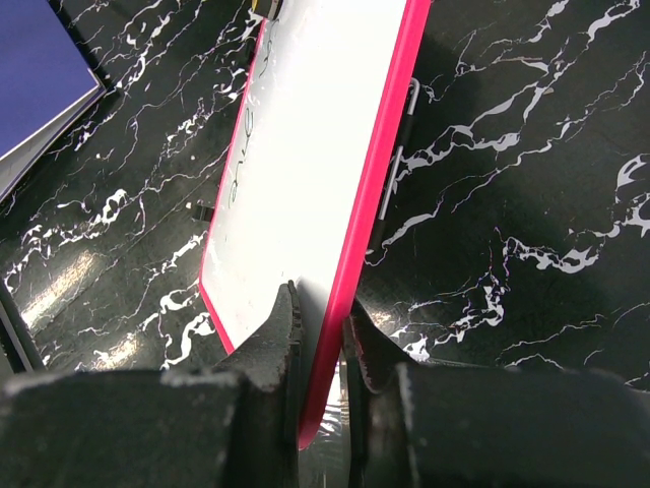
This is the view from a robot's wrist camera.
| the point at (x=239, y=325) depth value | 21 cm |
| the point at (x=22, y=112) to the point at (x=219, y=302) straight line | 37 cm |
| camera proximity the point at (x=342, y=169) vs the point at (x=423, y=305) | The point at (x=342, y=169) |
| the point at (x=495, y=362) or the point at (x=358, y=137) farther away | The point at (x=495, y=362) |
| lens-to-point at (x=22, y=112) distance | 43 cm |
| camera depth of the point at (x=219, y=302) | 26 cm |
